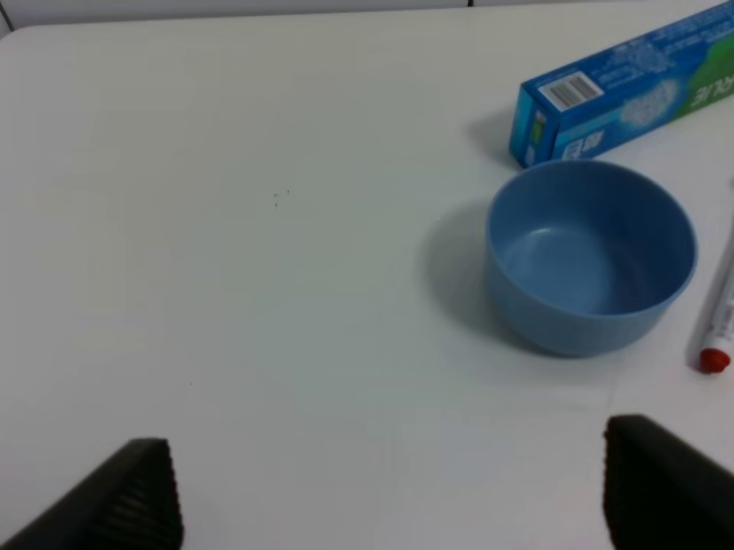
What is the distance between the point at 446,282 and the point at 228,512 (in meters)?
0.191

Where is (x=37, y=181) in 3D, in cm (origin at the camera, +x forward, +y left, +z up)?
(49.2, 23.5, 6.8)

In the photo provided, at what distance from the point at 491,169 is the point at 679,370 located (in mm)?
189

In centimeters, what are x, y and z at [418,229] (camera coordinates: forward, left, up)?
(47.5, -3.0, 3.3)

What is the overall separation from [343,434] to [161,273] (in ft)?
0.531

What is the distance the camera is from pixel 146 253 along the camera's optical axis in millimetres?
458

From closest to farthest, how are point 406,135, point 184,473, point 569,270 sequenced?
point 184,473 → point 569,270 → point 406,135

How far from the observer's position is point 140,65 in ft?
1.860

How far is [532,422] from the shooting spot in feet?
1.296

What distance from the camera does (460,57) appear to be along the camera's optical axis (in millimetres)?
582

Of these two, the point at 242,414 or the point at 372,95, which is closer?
the point at 242,414

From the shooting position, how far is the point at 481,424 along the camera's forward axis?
0.393 m

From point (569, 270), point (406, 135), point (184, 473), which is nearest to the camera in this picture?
point (184, 473)

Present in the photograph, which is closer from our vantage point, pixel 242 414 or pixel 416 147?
pixel 242 414

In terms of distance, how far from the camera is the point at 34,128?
1.714 feet

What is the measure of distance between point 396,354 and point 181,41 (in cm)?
34.4

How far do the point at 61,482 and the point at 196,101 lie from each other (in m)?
0.302

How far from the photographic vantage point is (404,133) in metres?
0.528

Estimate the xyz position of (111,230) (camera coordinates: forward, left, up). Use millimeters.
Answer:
(468, 175, 32)

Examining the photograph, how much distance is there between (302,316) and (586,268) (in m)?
0.185

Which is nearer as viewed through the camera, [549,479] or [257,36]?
[549,479]

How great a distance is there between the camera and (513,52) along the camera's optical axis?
587 mm

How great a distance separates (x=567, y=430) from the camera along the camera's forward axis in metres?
0.393
